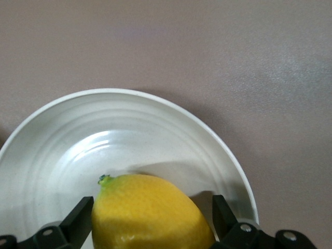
Question: How far would my fingertips travel in a straight line to get to the lemon at (150, 220) (mm)?
Answer: 60 mm.

